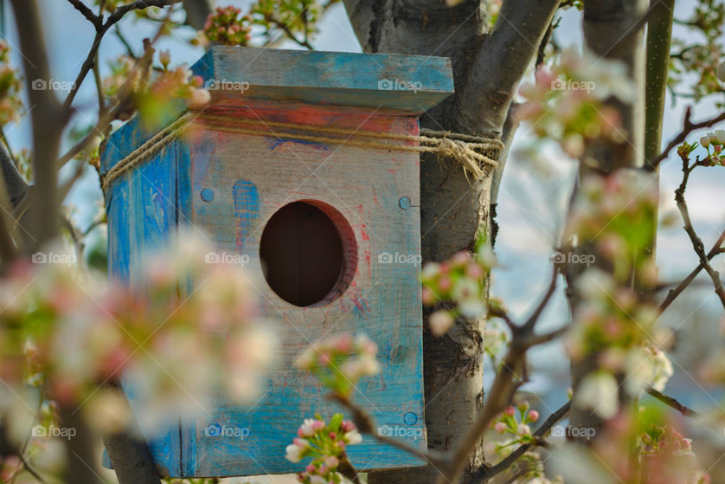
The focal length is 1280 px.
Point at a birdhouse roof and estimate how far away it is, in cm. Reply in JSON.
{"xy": [303, 85], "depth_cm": 68.5}
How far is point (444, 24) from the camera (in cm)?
81.1
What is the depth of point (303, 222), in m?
0.79
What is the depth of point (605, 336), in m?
0.48
